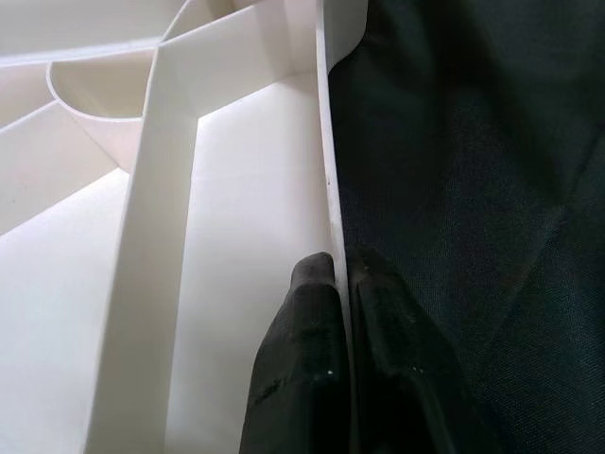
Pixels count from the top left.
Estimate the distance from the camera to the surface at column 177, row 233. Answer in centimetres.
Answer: 15.7
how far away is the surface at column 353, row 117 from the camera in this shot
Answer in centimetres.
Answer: 20.3
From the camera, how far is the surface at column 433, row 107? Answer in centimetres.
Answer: 19.8
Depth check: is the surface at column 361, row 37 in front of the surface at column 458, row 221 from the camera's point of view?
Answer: no
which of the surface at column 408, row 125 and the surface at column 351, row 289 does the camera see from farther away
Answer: surface at column 408, row 125
